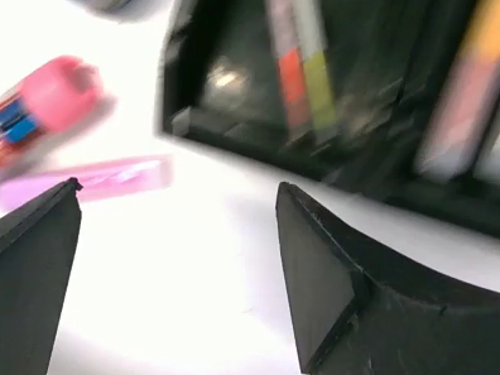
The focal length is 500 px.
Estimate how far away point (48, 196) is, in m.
0.131
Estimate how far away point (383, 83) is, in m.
0.257
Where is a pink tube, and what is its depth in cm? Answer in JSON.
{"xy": [121, 177], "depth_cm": 32.1}
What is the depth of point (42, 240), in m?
0.115
